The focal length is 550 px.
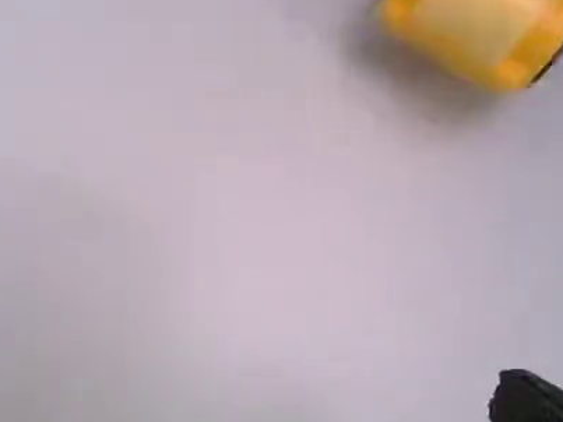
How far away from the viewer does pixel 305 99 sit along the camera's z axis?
20.3 cm

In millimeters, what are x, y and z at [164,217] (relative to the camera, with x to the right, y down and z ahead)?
(-39, 2, 179)

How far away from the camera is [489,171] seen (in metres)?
0.21

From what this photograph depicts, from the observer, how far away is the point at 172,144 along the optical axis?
0.615ft

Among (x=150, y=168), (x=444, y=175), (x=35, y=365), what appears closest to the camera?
(x=35, y=365)

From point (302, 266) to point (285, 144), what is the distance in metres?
0.04

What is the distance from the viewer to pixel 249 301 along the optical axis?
0.579ft

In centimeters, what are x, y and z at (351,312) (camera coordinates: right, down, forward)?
(2.2, 3.3, 18.2)

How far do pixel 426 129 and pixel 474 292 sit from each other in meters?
0.06

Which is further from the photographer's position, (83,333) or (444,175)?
(444,175)

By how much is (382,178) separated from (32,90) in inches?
5.02

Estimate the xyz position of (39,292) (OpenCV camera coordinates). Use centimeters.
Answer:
(-7.5, 2.6, 16.4)

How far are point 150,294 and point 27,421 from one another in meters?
0.05

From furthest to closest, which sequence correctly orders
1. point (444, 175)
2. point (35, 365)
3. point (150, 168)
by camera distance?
1. point (444, 175)
2. point (150, 168)
3. point (35, 365)

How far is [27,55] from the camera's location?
18.7 cm

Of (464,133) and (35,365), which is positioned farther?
(464,133)

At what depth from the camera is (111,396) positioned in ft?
0.52

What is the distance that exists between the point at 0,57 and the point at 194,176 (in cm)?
8.3

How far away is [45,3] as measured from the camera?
0.20 m

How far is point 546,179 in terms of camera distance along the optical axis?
0.21m

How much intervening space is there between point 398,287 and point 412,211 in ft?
0.09

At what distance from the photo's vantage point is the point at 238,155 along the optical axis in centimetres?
19.1

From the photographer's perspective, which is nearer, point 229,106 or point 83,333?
point 83,333
